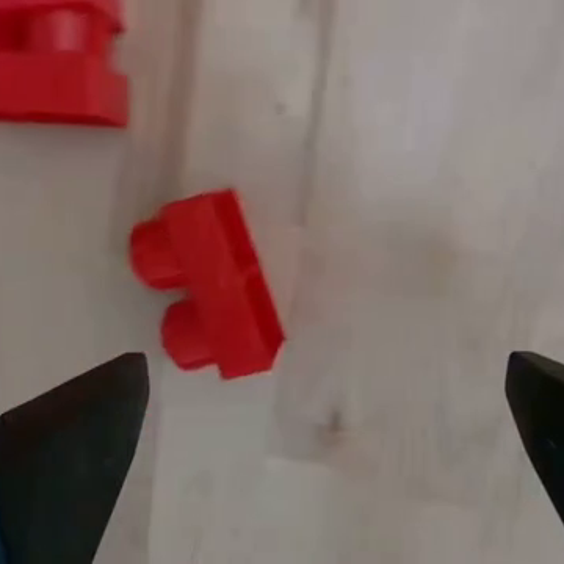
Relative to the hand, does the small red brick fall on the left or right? Relative to the end effector, the small red brick falls on the left.
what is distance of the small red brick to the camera Relative to the camera, the small red brick sits at a depth of 6.6 inches.
